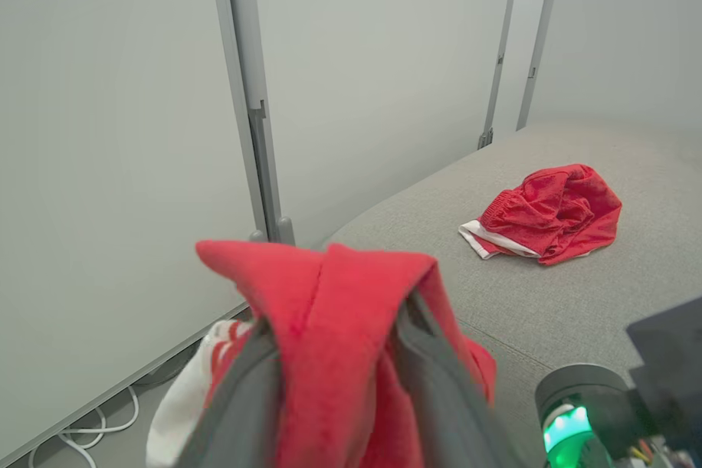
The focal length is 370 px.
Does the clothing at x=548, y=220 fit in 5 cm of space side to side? no
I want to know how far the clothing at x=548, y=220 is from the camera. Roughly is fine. about 46 cm
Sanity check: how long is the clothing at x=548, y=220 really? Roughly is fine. about 20 cm
